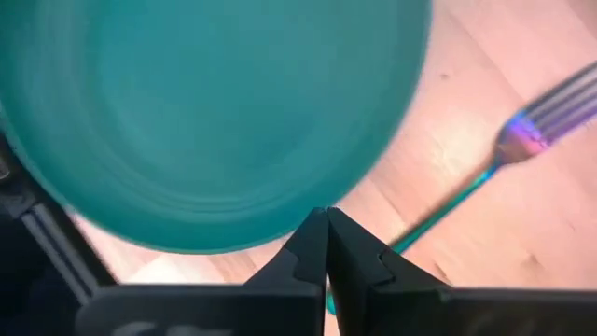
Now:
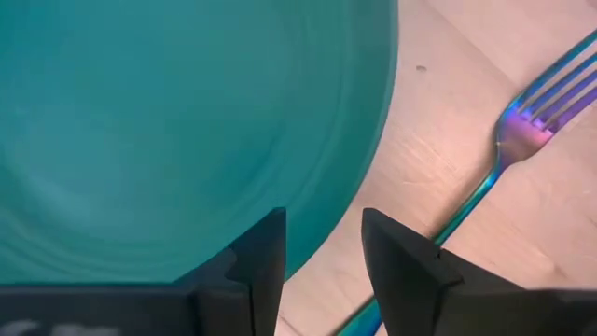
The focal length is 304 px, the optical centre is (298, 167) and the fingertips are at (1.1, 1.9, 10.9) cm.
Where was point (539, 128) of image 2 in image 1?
[535, 139]
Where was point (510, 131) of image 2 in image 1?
[510, 137]
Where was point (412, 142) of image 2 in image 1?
[427, 135]
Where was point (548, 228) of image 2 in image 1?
[530, 223]
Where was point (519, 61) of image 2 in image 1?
[527, 79]
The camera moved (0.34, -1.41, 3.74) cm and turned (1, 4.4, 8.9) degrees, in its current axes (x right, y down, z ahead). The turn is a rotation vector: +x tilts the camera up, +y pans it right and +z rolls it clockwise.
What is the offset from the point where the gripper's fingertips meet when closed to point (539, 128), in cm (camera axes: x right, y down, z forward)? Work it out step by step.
Match in image 1: (535, 139)
Lens distortion: small
Without the rotation = (535, 139) rotated by (-1, -4.4, -8.9) degrees = (493, 113)
Disparity in x = 493 − 539 = -46 px
Pixels from centre = 493 − 298 = 195 px
Depth = (focal length × move right − pixels from centre × move ahead) ÷ disparity = (304 × 0.34 − 195 × 3.74) ÷ (-46) = (103.36 − 729.3) ÷ (-46) = -625.94 ÷ (-46) = 13.6 cm
Right of the camera ≈ 11.0 cm
Down from the camera ≈ -1.8 cm
Offset = (right, down, depth) − fingertips = (11.0, -1.8, 13.6) − (1.1, 1.9, 10.9) = (9.9, -3.7, 2.7) cm
Between the fingers? no
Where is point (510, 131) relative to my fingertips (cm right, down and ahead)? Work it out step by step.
Match in image 1: (510, 137)
Lens distortion: small
Without the rotation = (510, 137) rotated by (-1, -4.4, -8.9) degrees = (470, 115)
Disparity in x = 470 − 510 = -40 px
Pixels from centre = 470 − 298 = 172 px
Depth = (focal length × move right − pixels from centre × move ahead) ÷ disparity = (304 × 0.34 − 172 × 3.74) ÷ (-40) = (103.36 − 643.28) ÷ (-40) = -539.92 ÷ (-40) = 13.5 cm
Right of the camera ≈ 9.6 cm
Down from the camera ≈ -1.6 cm
Offset = (right, down, depth) − fingertips = (9.6, -1.6, 13.5) − (1.1, 1.9, 10.9) = (8.5, -3.5, 2.6) cm
Between the fingers? no
